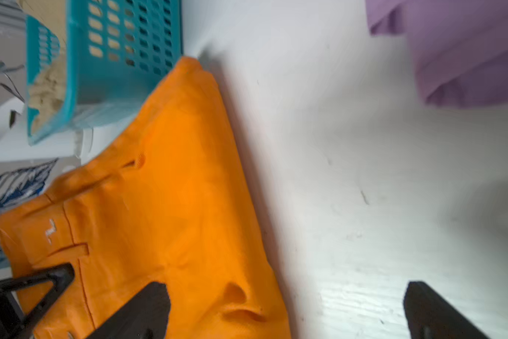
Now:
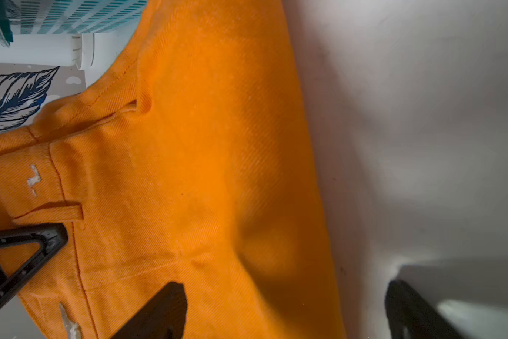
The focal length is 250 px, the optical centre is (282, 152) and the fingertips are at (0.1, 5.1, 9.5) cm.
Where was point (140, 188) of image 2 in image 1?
[133, 224]
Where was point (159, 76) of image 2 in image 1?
[154, 140]
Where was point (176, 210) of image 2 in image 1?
[163, 233]
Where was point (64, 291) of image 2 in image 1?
[73, 319]
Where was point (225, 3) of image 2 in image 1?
[194, 101]
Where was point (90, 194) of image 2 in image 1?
[94, 234]
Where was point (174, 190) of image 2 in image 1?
[161, 219]
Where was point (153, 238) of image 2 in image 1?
[146, 259]
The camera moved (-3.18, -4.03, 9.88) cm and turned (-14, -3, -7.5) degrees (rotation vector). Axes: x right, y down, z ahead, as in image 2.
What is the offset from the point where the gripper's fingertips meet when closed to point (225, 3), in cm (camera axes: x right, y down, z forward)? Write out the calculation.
Same point in image 1: (194, 101)
Lens distortion: small, but non-square pixels can throw off triangulation
Estimated depth ≈ 9.2 cm
Right of the camera ≈ -2.1 cm
Down from the camera ≈ -5.1 cm
Offset = (right, down, depth) − fingertips = (-2.1, -5.1, 9.2) − (0.1, 5.1, 9.5) = (-2.2, -10.2, -0.3) cm
Is that point where the fingertips would close? no
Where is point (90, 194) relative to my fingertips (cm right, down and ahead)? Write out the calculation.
Same point in image 1: (94, 234)
Lens distortion: small, but non-square pixels can throw off triangulation
Estimated depth ≈ 18.2 cm
Right of the camera ≈ -14.0 cm
Down from the camera ≈ 2.9 cm
Offset = (right, down, depth) − fingertips = (-14.0, 2.9, 18.2) − (0.1, 5.1, 9.5) = (-14.1, -2.2, 8.7) cm
Is that point where the fingertips would close? no
